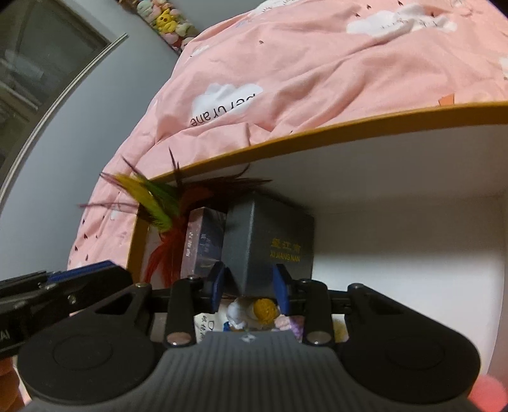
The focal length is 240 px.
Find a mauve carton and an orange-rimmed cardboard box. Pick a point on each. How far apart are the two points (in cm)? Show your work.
Mauve carton: pixel (203, 244), depth ≈ 16.5 cm
Orange-rimmed cardboard box: pixel (317, 133), depth ≈ 9.8 cm
Gap across the image ≈ 8.5 cm
Depth gap = 16.5 - 9.8 = 6.7 cm
Straight-line distance = √(gap across the image² + depth gap²) = √(8.5² + 6.7²) = 10.8 cm
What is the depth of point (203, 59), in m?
0.381
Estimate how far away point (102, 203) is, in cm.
48.2
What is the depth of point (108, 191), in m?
0.484
